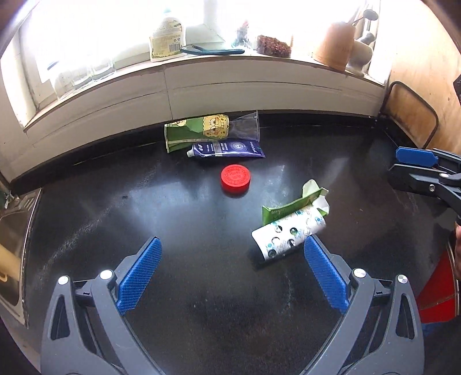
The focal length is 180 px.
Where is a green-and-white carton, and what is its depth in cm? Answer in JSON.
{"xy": [296, 202], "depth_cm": 22.4}
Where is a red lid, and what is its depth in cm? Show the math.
Location: (236, 177)
Endpoints: (235, 163), (235, 195)
Apparent size = 195 - 163 = 32 px
Real size: about 5.6 cm
Depth = focal length * real size / apparent size = 180 * 5.6 / 32 = 31.5 cm
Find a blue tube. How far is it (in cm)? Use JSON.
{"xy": [227, 148], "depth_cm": 33.3}
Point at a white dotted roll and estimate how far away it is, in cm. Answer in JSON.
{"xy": [288, 238], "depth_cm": 20.6}
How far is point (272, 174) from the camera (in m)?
0.317
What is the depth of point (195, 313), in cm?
17.7
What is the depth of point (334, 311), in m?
0.170
